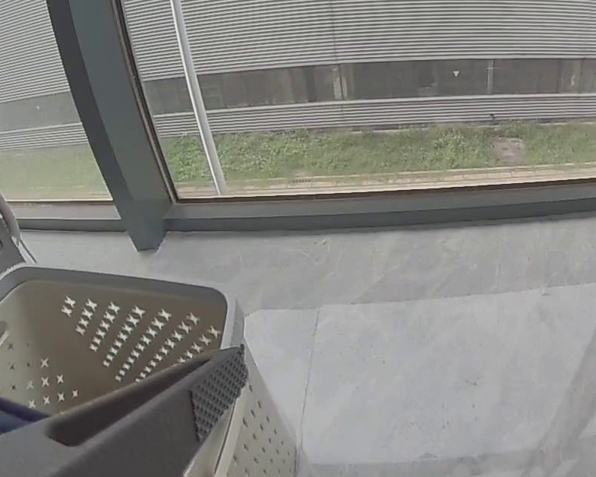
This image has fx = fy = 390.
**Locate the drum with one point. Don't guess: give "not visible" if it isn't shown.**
not visible

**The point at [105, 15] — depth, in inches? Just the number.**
31.8

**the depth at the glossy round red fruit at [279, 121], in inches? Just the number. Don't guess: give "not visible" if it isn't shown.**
not visible

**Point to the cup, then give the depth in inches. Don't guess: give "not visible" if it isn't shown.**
not visible

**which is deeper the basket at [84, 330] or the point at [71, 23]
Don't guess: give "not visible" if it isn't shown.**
point at [71, 23]

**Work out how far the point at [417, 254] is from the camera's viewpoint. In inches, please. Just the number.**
35.6

